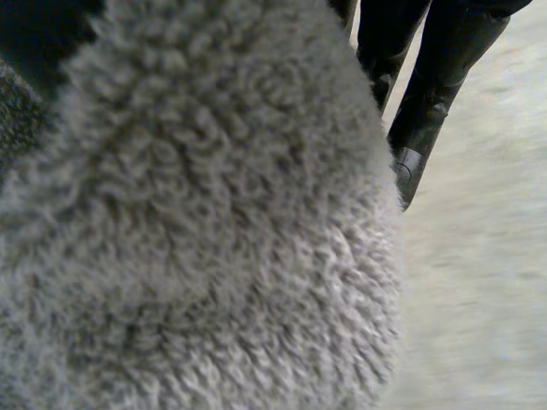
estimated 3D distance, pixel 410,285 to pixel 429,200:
4 in.
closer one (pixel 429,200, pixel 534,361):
Pixel 534,361.
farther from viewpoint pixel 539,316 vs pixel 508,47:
Pixel 508,47.
